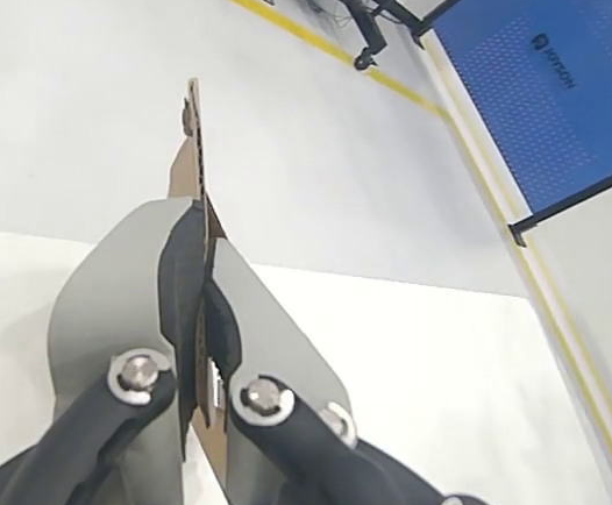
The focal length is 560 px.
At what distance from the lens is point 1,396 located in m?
0.251

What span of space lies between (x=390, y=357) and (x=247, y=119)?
137.9cm

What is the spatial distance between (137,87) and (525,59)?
2836mm

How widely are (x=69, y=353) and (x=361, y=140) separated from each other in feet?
7.872

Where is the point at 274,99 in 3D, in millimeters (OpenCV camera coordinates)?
(-115, -548, 2008)

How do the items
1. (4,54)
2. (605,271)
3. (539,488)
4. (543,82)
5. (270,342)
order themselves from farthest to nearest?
(543,82), (605,271), (4,54), (539,488), (270,342)

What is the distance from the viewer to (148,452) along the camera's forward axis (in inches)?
3.24

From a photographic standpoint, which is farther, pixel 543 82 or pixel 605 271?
pixel 543 82

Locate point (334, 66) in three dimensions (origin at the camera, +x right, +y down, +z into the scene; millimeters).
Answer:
(128, -847, 2592)

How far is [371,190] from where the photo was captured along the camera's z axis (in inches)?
90.10

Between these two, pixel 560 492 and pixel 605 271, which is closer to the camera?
pixel 560 492

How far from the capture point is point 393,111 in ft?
9.526

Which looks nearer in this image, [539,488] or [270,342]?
[270,342]

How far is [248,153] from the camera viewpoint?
5.648 feet

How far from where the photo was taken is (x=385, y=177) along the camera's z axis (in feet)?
8.035

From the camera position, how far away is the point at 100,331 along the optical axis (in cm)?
9.8

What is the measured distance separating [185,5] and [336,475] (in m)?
2.016

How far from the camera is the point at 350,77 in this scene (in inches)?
105.41

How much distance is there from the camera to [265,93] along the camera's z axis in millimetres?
1984

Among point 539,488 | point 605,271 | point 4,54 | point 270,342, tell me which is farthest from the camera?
point 605,271

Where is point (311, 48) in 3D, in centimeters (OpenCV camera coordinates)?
(2.3, -90.1, 248.9)

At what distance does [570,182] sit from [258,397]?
3609mm

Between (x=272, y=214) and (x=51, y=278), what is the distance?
4.530 feet
